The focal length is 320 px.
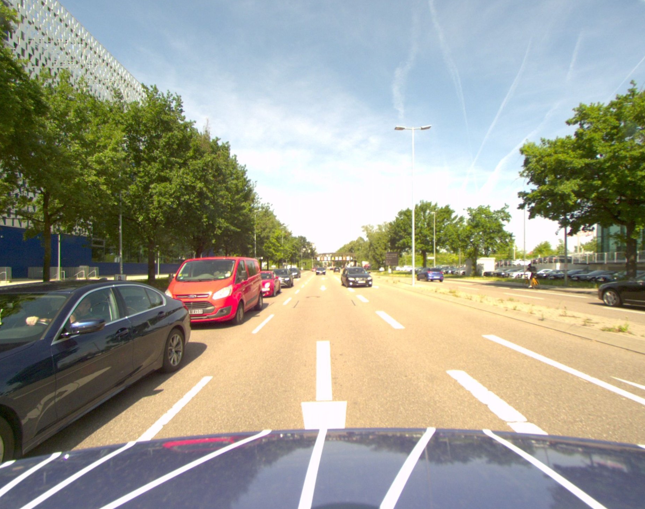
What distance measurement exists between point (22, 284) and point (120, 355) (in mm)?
30274

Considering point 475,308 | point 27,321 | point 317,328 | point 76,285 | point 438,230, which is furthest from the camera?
point 438,230

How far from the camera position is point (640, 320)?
29.9 feet

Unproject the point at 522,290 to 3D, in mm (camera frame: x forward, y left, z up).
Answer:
(22010, -13944, -2510)

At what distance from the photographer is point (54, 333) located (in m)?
3.46

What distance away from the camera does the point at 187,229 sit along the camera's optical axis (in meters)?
26.1

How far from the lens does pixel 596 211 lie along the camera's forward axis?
23.4m

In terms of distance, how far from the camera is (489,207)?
124 feet

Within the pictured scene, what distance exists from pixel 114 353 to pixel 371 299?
41.5ft

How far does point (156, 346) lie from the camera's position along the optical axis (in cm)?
422

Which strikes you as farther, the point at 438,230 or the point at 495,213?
the point at 438,230

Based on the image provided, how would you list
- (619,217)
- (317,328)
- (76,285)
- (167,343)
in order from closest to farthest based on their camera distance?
1. (167,343)
2. (317,328)
3. (619,217)
4. (76,285)

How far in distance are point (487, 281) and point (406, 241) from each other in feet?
77.1

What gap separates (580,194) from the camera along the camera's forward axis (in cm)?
1836

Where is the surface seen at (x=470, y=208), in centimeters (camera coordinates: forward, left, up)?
(3914, -1805, 551)

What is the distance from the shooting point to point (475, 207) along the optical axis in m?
39.0

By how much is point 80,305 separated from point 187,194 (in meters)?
22.6

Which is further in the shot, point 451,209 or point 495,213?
point 451,209

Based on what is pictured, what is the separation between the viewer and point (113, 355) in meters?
3.42

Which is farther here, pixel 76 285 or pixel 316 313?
pixel 76 285

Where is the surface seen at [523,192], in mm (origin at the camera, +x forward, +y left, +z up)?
(21502, -13494, 4113)

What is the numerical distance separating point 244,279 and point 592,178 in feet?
68.7

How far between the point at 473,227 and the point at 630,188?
2007 centimetres
